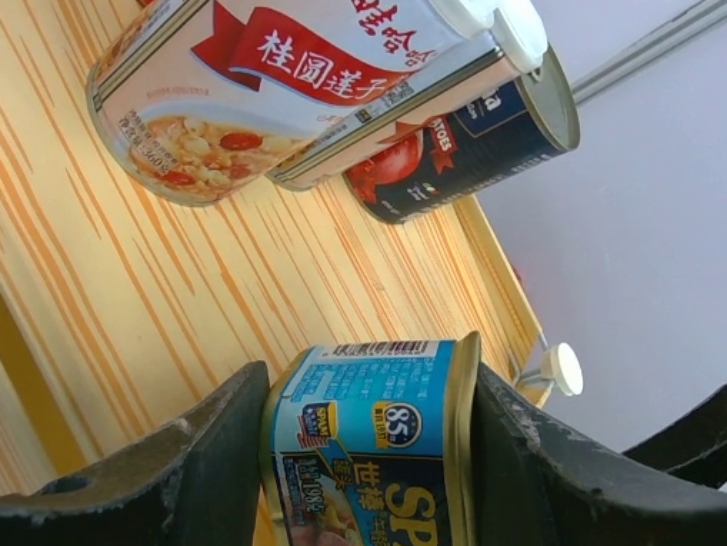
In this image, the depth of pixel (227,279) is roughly 20.5 centimeters.
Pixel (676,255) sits 80.2 centimeters from the camera.
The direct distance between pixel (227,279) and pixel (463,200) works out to 21.4 centimeters.
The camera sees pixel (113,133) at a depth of 18.3 centimeters.
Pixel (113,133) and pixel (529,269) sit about 84.9 centimeters from each other.
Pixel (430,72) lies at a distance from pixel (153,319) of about 12.9 centimeters.
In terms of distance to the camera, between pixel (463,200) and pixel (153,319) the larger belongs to pixel (463,200).
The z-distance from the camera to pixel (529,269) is 94.9 centimeters.
